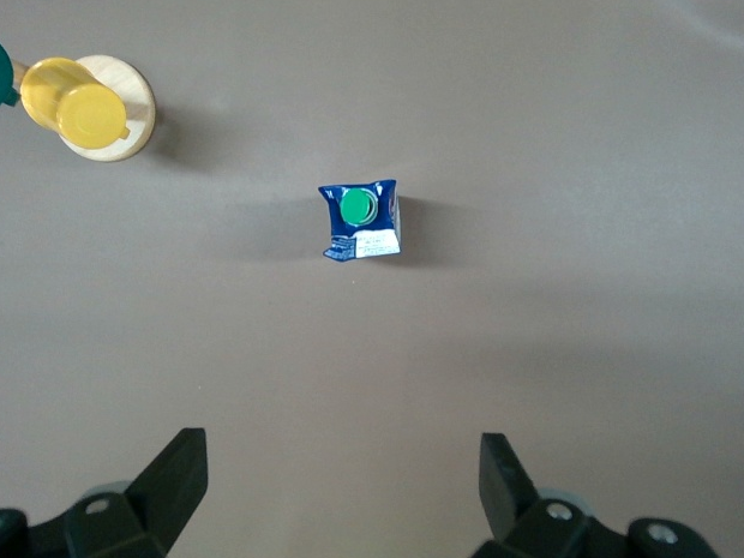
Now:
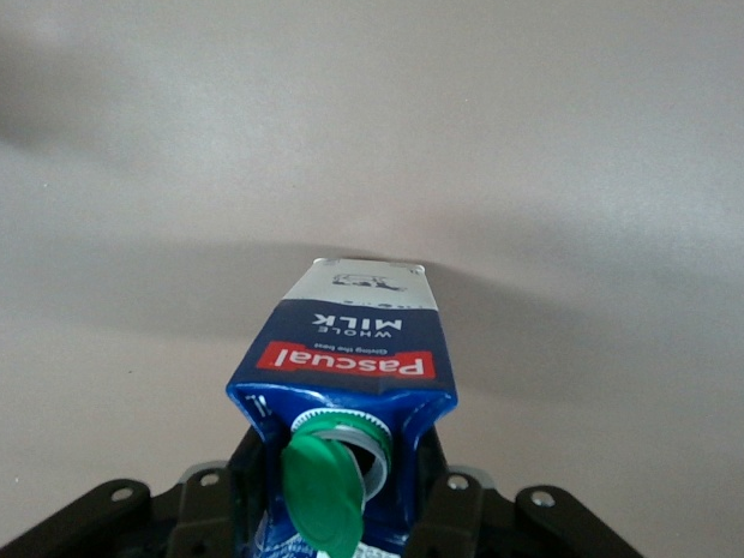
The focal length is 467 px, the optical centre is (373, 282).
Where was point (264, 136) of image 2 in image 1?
[344, 151]
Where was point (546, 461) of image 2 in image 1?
[539, 332]
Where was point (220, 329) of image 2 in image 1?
[326, 269]
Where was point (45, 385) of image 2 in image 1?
[220, 320]
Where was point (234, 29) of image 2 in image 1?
[322, 95]
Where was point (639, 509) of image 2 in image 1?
[605, 359]
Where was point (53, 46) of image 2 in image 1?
[224, 117]
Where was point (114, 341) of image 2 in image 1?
[262, 285]
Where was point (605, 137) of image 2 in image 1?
[538, 127]
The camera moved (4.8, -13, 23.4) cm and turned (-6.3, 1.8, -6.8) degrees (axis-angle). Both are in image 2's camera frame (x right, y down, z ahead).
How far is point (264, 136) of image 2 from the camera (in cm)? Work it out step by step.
Match in image 1: (344, 151)
Lens distortion: small
With the camera's turn undone = (344, 151) rotated by (6.3, -1.8, 6.8) degrees = (347, 90)
Parallax in x = 347 - 264 = 83 px
Pixels from centre = 347 - 373 = -26 px
Depth = (focal length · move right - pixels from centre · move ahead) / parallax = (467 · 4.8 - (-26) · 23.4) / 83 = (2241.6 - (-608.4)) / 83 = 2850 / 83 = 34.3 cm
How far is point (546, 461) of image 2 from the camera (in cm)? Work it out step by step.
Match in image 1: (539, 332)
Lens distortion: small
With the camera's turn undone = (539, 332) rotated by (6.3, -1.8, 6.8) degrees = (518, 298)
Parallax in y = 298 - 461 = -163 px
Pixels from centre = 298 - 282 = 16 px
Depth = (focal length · move down - pixels from centre · move ahead) / parallax = (467 · (-13) - 16 · 23.4) / (-163) = (-6071 - 374.4) / (-163) = -6445.4 / (-163) = 39.5 cm
